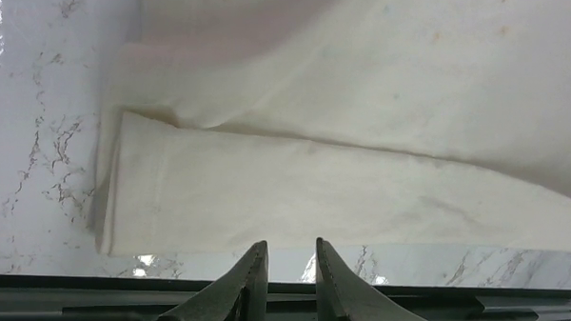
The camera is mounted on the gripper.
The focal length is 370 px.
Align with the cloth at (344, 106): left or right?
Right, as far as I can tell.
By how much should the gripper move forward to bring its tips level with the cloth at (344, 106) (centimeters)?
Roughly 9.5 centimeters.
